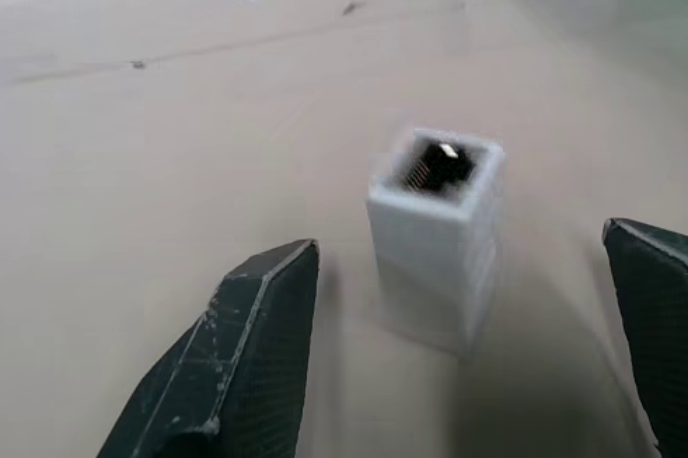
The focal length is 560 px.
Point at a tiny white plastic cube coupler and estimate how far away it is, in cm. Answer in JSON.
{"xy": [433, 206], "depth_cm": 8.5}
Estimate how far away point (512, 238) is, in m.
0.121
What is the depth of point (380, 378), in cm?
10.1
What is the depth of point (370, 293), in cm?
11.3
